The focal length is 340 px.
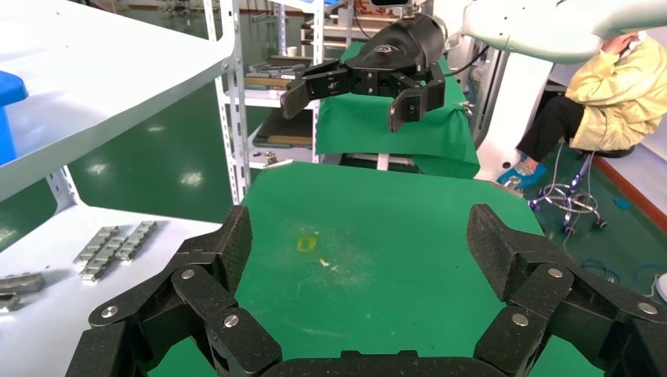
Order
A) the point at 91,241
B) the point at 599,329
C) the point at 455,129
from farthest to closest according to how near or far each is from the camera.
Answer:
1. the point at 455,129
2. the point at 91,241
3. the point at 599,329

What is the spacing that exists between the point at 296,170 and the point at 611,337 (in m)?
0.728

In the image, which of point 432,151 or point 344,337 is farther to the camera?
point 432,151

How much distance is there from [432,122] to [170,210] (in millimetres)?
1425

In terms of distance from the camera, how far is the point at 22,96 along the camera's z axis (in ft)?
0.784

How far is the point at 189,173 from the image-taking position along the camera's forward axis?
7.057 ft

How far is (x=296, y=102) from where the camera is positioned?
0.321 meters

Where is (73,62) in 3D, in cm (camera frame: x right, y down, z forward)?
(-34.6, -17.3, 44.9)

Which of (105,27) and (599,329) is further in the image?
(105,27)

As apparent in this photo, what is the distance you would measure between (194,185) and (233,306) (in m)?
2.120

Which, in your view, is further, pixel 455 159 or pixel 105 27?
pixel 455 159

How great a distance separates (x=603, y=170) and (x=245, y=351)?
336.5 centimetres

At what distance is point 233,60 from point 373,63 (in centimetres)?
32.2

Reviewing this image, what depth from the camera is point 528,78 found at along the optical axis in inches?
65.20

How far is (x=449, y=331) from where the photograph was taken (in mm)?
466

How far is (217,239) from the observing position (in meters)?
0.126

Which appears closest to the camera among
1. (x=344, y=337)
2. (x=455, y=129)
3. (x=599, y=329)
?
(x=599, y=329)

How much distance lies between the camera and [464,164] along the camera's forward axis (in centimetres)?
136.3

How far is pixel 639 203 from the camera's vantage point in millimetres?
2316

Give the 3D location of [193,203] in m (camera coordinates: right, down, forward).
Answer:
(-0.790, 0.062, 1.910)

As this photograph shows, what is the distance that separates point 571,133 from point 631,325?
6.516ft

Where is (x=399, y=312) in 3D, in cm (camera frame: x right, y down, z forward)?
(9.4, 17.2, 48.8)

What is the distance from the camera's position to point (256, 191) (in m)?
0.717
